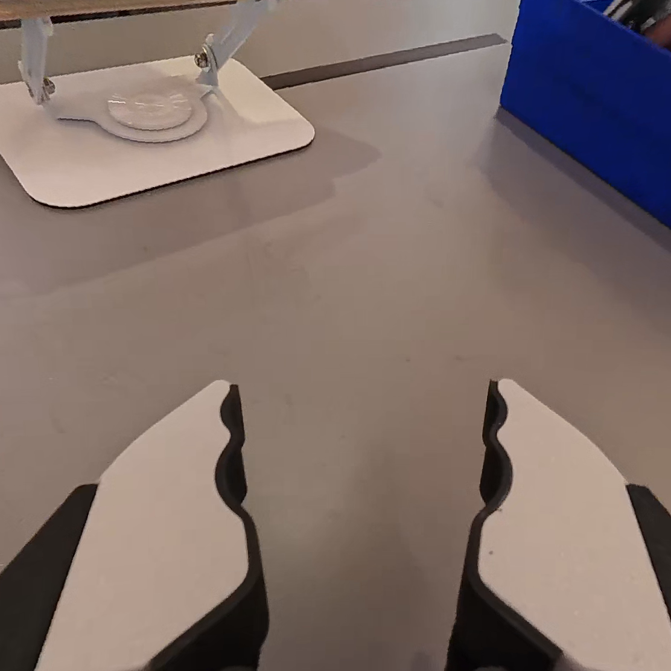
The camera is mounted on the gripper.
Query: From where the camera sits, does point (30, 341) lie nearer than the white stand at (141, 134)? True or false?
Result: true
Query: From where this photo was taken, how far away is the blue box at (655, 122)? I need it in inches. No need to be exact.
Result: 16 in
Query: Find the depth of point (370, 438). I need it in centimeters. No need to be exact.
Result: 26 cm
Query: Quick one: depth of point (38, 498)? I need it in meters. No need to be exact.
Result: 0.22 m
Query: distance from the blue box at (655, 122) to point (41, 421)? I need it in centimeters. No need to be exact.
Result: 47 cm
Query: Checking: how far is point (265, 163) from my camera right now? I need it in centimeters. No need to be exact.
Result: 42 cm
